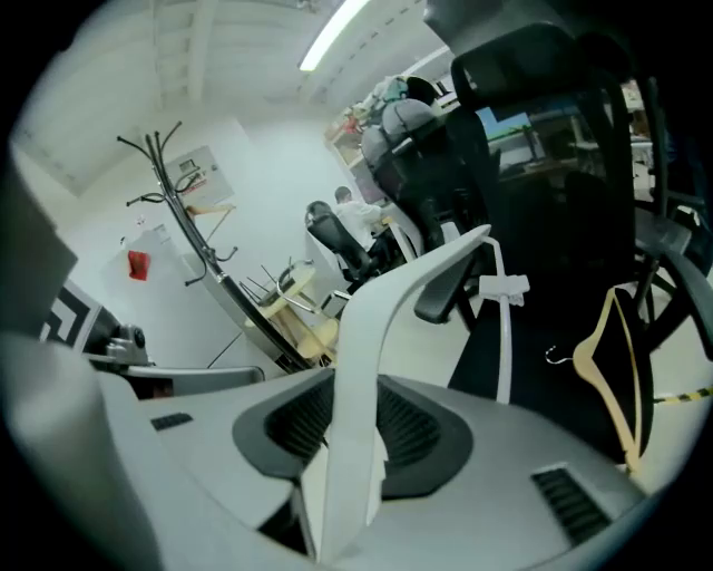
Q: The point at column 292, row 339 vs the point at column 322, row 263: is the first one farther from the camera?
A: no
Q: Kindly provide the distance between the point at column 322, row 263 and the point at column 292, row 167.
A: approximately 1.16 m
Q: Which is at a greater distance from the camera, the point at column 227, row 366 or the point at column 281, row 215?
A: the point at column 281, row 215
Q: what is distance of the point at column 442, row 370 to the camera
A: approximately 0.81 m
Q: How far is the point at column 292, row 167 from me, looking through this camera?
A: approximately 1.62 m
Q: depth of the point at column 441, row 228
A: approximately 0.67 m
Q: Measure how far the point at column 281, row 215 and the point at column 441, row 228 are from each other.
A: approximately 1.38 m
